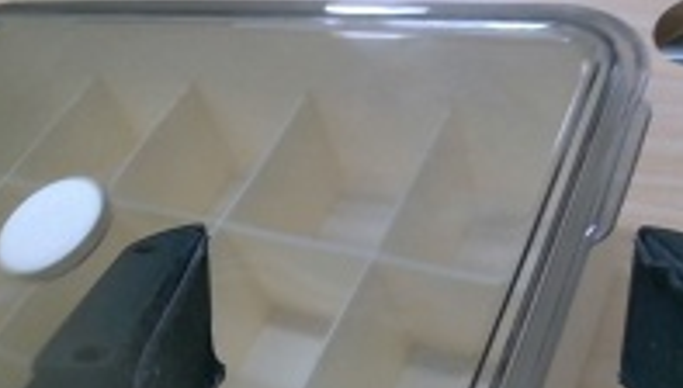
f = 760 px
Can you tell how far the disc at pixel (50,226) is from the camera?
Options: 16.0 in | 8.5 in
8.5 in
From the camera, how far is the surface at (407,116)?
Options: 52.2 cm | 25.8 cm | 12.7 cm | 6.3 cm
25.8 cm
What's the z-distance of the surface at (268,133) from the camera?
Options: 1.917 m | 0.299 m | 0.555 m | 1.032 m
0.299 m
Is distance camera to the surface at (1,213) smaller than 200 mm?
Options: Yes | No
No
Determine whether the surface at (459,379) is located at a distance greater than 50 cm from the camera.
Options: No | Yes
No
